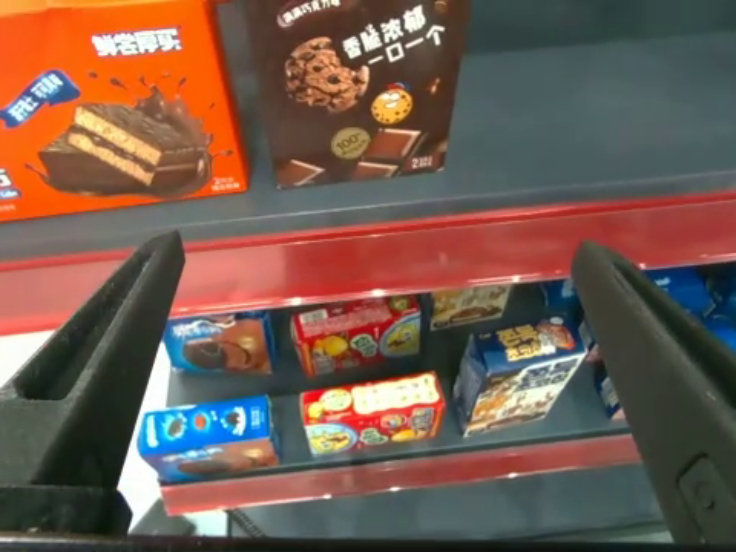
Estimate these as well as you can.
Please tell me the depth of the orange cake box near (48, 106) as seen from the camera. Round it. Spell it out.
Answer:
twenty centimetres
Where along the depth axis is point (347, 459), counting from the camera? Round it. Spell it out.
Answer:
fifty-seven centimetres
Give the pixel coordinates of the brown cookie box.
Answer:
(361, 85)
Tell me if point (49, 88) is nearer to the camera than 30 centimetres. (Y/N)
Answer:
Y
